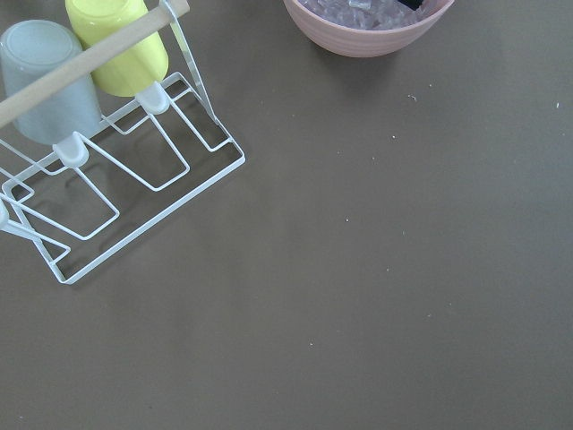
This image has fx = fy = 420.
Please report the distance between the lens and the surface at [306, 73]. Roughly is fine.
19in
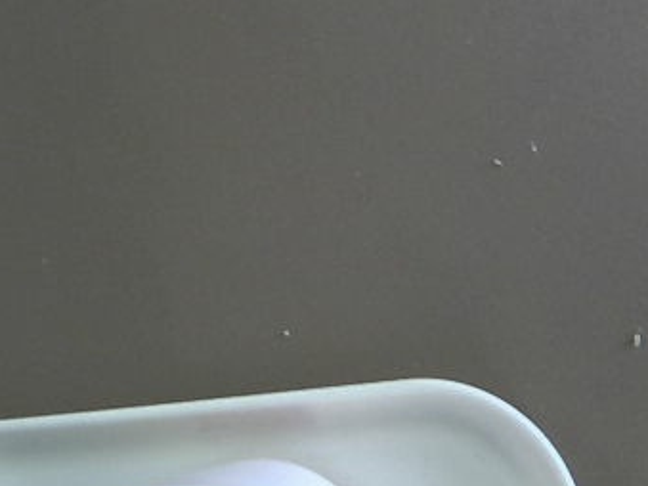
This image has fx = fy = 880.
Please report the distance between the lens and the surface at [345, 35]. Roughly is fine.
9in
